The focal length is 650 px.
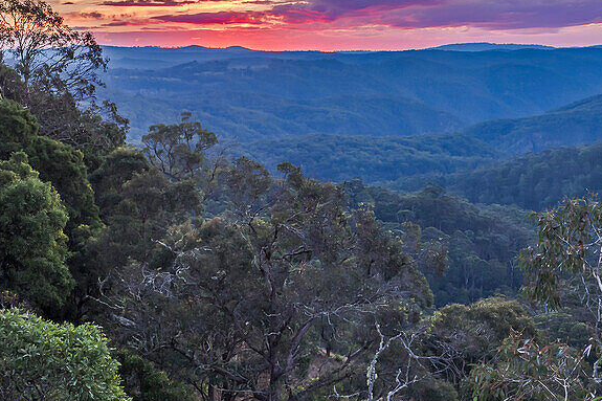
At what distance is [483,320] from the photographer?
23.5 m

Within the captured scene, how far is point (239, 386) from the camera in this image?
16.8m

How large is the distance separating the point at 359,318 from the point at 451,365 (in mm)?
6121

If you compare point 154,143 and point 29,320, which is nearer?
point 29,320

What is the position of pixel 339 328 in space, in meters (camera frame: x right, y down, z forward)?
(1.22, 3.84, 19.79)

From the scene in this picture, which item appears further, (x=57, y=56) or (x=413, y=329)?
(x=57, y=56)

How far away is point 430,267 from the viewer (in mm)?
17358

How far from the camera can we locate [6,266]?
16.5 meters

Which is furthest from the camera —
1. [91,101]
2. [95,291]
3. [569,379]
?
[91,101]

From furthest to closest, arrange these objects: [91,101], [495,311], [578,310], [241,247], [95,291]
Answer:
[91,101] → [578,310] → [495,311] → [95,291] → [241,247]

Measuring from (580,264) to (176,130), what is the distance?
29827 millimetres

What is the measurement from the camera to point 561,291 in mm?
8046

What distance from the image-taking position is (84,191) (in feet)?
78.9

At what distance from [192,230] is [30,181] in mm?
3961

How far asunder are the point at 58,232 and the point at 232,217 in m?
6.99

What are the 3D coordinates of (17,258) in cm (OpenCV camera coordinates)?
(-644, 130, 1609)

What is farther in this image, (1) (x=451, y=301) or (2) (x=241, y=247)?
(1) (x=451, y=301)

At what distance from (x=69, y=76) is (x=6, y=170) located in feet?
58.2

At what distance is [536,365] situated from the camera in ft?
19.8

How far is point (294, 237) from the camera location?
1646 centimetres

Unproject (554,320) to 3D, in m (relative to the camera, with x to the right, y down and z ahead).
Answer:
(14.65, 6.99, 36.30)

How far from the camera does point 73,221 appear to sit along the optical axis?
2234cm

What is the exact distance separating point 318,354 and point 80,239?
9.59m
